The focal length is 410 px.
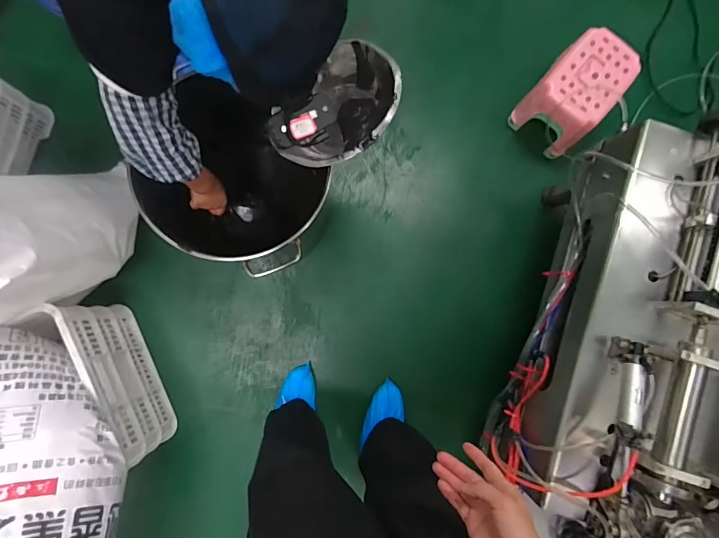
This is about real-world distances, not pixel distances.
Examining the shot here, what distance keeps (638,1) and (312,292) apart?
1.484m

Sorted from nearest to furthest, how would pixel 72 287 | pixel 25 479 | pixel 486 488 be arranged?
pixel 486 488 < pixel 25 479 < pixel 72 287

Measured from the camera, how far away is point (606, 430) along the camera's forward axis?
78.6 centimetres

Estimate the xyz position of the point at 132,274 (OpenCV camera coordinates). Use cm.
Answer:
(-64.6, 1.6, 117.1)

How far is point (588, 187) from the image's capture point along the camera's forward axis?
984 millimetres

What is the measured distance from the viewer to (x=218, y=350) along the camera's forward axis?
1.194m

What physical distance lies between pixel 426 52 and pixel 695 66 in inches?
34.53

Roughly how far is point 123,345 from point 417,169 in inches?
38.44

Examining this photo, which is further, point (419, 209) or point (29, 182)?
point (419, 209)

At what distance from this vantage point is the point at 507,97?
4.624 ft

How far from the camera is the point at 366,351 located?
130.0cm

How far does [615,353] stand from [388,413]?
611mm

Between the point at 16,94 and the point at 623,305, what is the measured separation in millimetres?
1523

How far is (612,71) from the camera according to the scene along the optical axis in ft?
3.680

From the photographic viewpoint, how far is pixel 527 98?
1189 millimetres

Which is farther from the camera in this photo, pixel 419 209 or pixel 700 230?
pixel 419 209

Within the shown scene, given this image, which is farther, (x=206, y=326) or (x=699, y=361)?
(x=206, y=326)

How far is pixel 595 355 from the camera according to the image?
0.801 meters

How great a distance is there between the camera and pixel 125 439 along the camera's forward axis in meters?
0.935

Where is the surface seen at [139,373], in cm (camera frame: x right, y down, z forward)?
(-59.2, 28.1, 110.7)

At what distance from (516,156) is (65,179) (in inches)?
51.13

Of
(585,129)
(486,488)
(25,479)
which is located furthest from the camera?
(585,129)

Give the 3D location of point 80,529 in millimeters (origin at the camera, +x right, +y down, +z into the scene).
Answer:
(-504, 472, 743)
